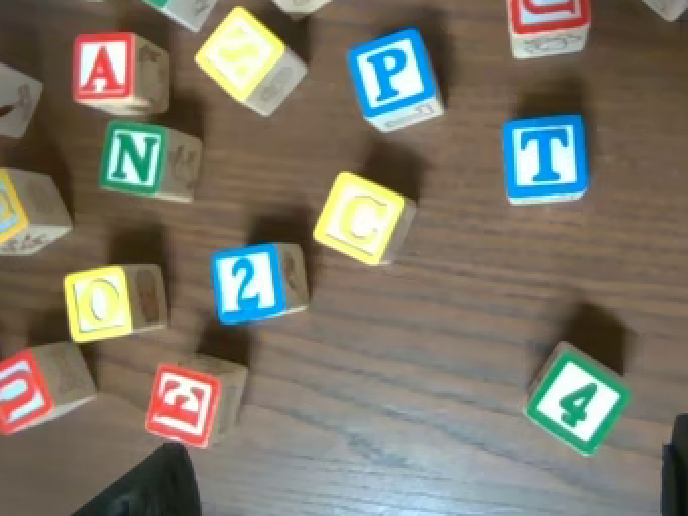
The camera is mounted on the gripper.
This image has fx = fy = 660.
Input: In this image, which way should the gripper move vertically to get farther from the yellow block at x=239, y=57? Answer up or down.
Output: down
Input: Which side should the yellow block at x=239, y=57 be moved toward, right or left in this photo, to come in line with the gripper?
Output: right
